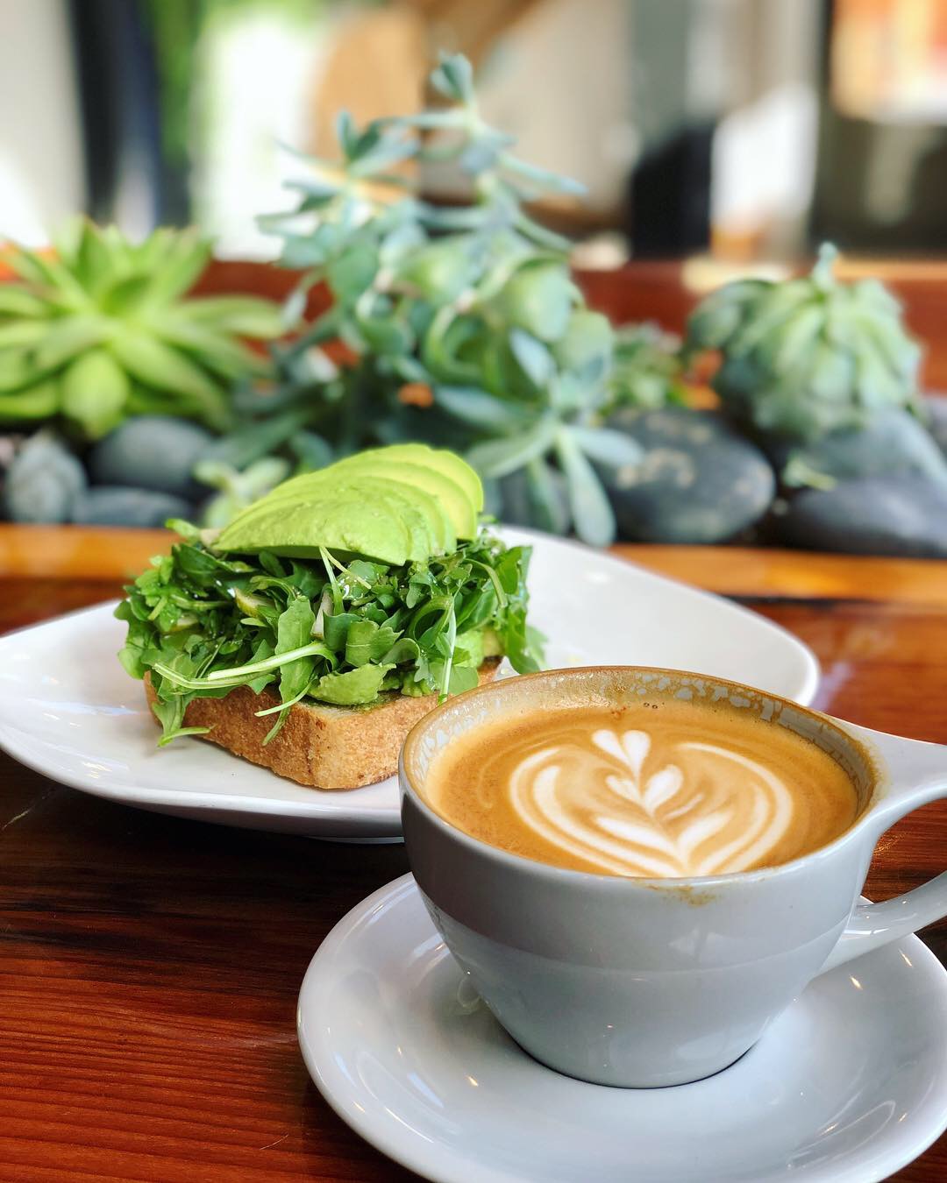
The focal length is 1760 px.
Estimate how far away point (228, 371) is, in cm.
85.3
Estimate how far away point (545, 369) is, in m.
0.690
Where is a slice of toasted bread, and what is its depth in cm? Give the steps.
Position in the image: (315, 733)
Endpoints: (148, 704), (489, 679)
Size in pixels = √((489 − 148)² + (704 − 679)²) = 342 px
Real size ≈ 8.9 cm
Depth = focal length × real size ÷ size in pixels = 1760 × 8.9 ÷ 342 = 45.8 cm
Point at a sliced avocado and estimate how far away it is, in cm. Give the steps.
Position in the image: (348, 500)
Endpoints: (232, 522), (450, 524)
Size in pixels = √((450 − 232)² + (524 − 522)²) = 218 px
Real size ≈ 6.0 cm
Depth = focal length × real size ÷ size in pixels = 1760 × 6.0 ÷ 218 = 48.4 cm
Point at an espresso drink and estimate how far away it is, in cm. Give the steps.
Position in the image: (645, 788)
Endpoints: (429, 781), (855, 798)
Size in pixels = √((855 − 429)² + (798 − 781)²) = 426 px
Real size ≈ 9.0 cm
Depth = focal length × real size ÷ size in pixels = 1760 × 9.0 ÷ 426 = 37.2 cm
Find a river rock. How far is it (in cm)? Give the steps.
Position in the image: (688, 478)
Endpoints: (601, 469), (774, 489)
Size in pixels = √((774 − 601)² + (489 − 469)²) = 174 px
Real size ≈ 7.2 cm
Depth = focal length × real size ÷ size in pixels = 1760 × 7.2 ÷ 174 = 72.8 cm
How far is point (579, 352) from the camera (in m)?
0.690
